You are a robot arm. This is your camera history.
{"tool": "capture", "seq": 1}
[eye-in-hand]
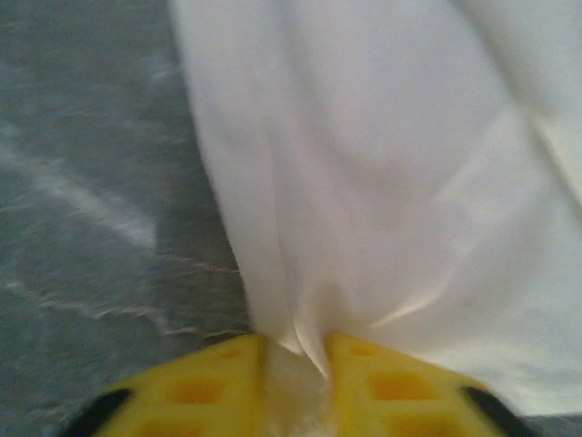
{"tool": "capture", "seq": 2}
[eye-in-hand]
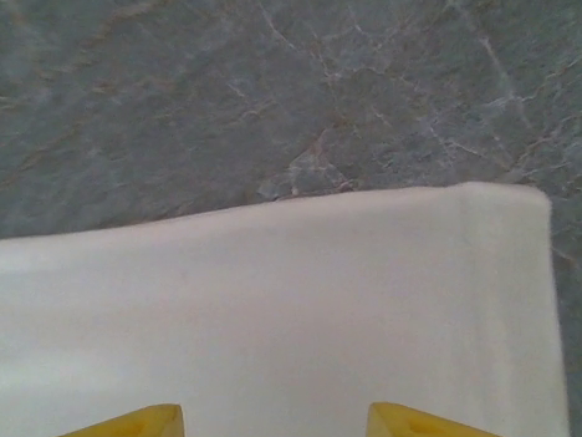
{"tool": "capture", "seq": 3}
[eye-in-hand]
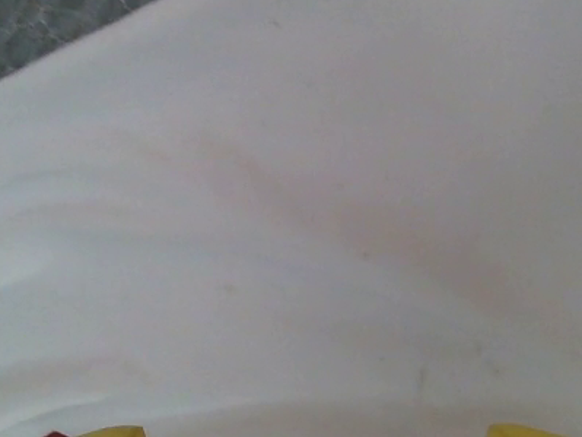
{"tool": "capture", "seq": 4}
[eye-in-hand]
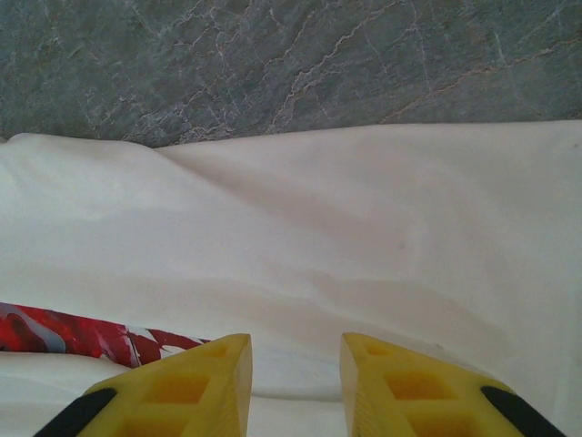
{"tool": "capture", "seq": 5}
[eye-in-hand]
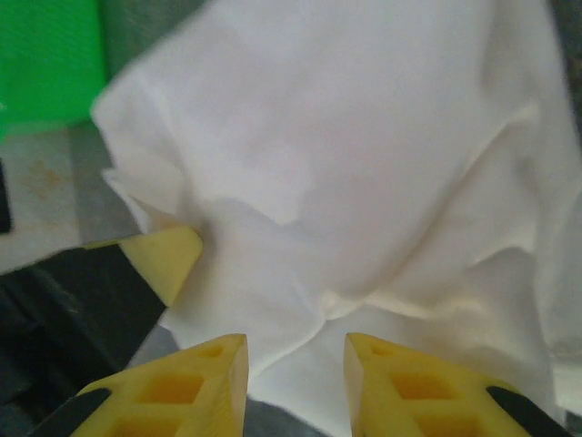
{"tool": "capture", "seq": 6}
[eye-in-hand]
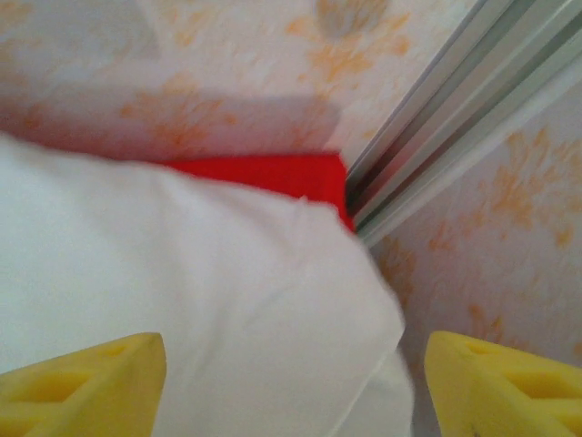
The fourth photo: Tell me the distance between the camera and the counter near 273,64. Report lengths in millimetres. 148 millimeters
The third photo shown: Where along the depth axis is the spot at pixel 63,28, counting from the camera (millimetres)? 167 millimeters
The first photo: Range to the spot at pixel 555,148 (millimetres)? 86 millimeters
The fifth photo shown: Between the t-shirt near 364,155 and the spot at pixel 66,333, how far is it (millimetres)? 143 millimeters
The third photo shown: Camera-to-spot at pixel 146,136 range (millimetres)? 161 millimeters
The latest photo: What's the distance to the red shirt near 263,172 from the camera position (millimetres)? 212 millimeters
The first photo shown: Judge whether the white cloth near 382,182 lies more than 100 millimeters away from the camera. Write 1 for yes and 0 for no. 0
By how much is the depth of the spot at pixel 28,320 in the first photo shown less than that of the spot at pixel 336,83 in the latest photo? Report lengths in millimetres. 98 millimeters
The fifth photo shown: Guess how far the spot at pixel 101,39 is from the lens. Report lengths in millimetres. 347 millimeters
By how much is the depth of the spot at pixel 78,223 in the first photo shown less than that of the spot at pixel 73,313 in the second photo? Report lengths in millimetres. 80 millimeters
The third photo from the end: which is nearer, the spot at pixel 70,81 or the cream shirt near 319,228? the cream shirt near 319,228
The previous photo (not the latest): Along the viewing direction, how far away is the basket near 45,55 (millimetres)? 302 millimeters
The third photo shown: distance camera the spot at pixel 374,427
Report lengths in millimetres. 148 millimeters
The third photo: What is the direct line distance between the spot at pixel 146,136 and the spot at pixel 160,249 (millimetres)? 32 millimeters
